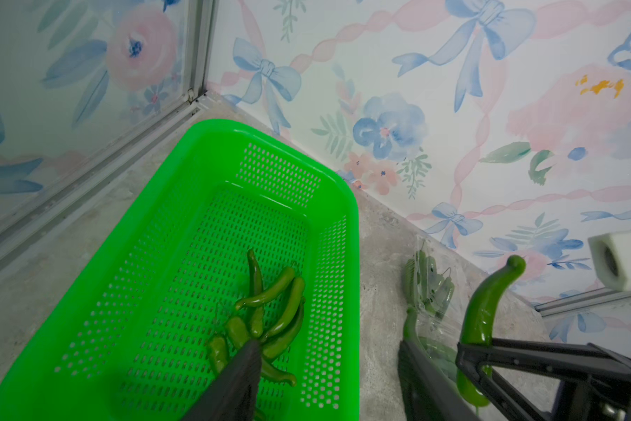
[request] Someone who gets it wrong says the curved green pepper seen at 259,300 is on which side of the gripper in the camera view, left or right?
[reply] right
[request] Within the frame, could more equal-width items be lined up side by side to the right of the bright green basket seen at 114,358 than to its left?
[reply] yes
